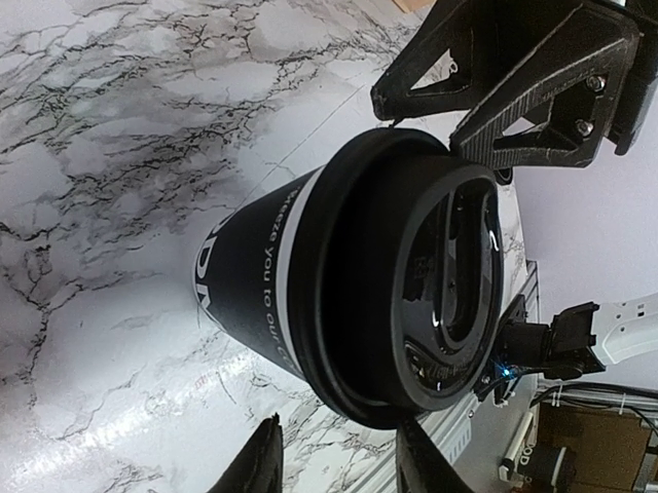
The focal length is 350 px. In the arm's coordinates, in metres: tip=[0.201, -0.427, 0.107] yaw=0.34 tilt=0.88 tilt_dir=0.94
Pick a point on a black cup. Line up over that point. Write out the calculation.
Black cup: at (357, 276)
Spot straight below the gripper: (205, 363)
Error right in the picture ≈ -0.013 m (measured in the arm's xy plane; from this camera angle, the point appears right of the landing spot)
Error up in the picture ≈ 0.047 m
Picture right, in the arm's axes = (cos(yaw), sin(yaw)) = (cos(0.34), sin(0.34)) = (0.943, 0.333)
Picture up, in the arm's axes = (-sin(yaw), cos(yaw)) = (-0.333, 0.943)
Move = error right × picture right + error up × picture up = -0.013 × (0.943, 0.333) + 0.047 × (-0.333, 0.943) = (-0.028, 0.040) m
New position = tip + move = (0.201, -0.427) + (-0.028, 0.040) = (0.173, -0.387) m
Length of the move = √((-0.028)² + 0.040²) = 0.049 m
Already lined up (within 0.02 m)? 0.049 ≥ 0.02, so no
